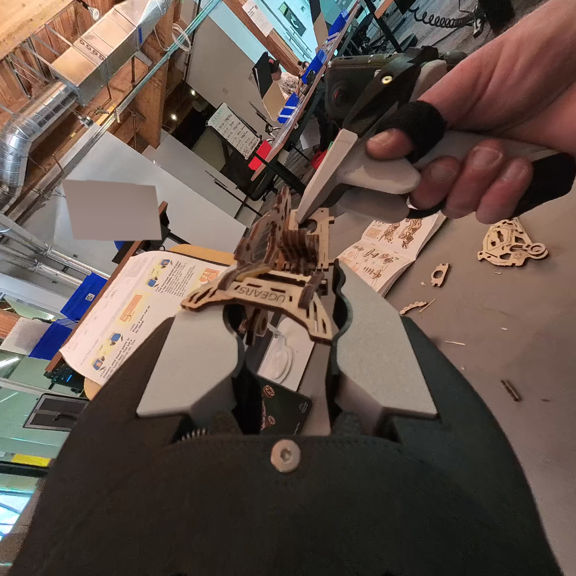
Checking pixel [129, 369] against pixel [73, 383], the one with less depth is pixel [129, 369].
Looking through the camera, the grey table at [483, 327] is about 26 cm away.
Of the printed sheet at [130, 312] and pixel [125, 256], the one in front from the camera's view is the printed sheet at [130, 312].
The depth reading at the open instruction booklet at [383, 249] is 45 cm.
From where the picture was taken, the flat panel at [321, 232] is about 15 cm away.
